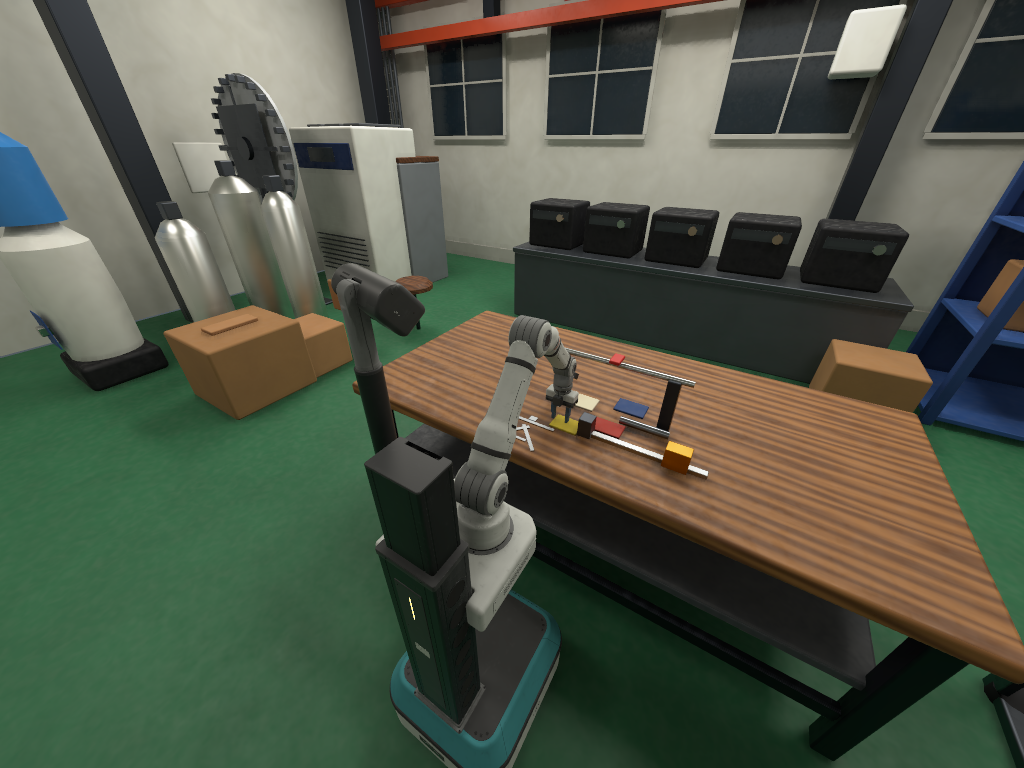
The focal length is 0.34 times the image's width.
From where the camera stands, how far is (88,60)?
307.5 centimetres

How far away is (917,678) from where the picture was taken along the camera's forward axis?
0.960 m

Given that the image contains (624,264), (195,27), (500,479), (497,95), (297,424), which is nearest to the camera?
(500,479)

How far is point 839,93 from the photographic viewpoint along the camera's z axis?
3.639 metres

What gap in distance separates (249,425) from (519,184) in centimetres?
491.3

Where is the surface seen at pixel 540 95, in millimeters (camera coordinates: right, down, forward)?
(377, -3820, 5075)

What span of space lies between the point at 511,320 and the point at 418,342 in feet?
5.964

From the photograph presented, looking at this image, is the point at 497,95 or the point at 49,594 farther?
the point at 497,95

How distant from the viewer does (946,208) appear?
3.657 metres

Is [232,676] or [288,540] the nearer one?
[232,676]

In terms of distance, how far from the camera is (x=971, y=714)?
135.4cm

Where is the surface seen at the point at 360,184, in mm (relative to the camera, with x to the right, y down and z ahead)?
(-1657, -2181, 4190)

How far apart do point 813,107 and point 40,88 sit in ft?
23.289

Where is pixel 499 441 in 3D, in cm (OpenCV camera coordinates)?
(-3.0, 13.6, 90.9)

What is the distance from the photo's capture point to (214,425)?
2718 mm

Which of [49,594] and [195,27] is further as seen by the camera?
[195,27]

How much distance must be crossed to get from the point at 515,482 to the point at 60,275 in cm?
361.0

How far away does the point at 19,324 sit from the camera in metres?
3.618

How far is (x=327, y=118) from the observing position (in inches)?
214.48

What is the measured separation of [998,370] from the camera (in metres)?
3.048

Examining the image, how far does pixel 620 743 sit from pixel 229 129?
556.9 cm

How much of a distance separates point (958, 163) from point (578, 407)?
4.771 metres

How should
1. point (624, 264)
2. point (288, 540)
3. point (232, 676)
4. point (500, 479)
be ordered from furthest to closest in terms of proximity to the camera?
point (624, 264) > point (288, 540) > point (232, 676) > point (500, 479)
